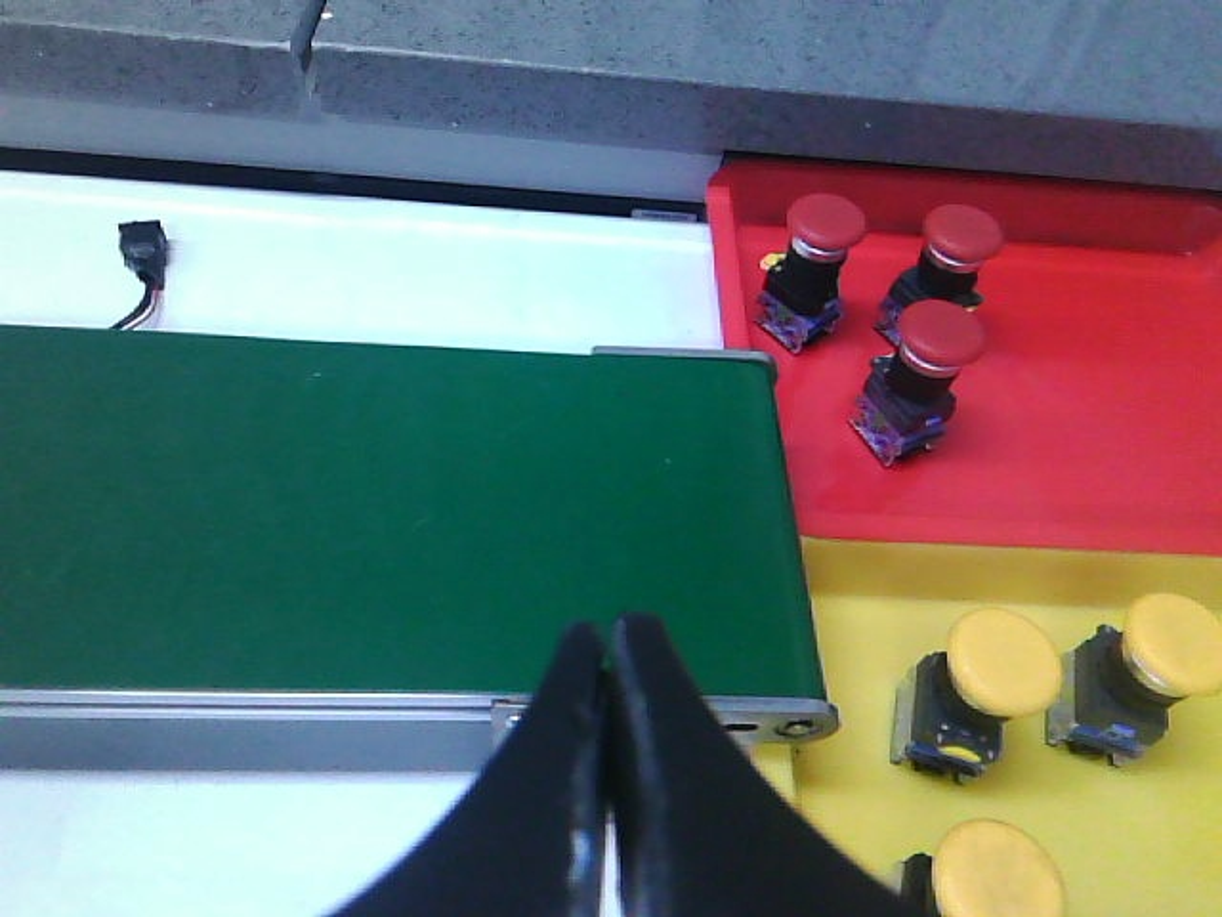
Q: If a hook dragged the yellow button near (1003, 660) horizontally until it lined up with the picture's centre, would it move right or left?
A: Left.
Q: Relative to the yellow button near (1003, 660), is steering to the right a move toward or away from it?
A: Toward.
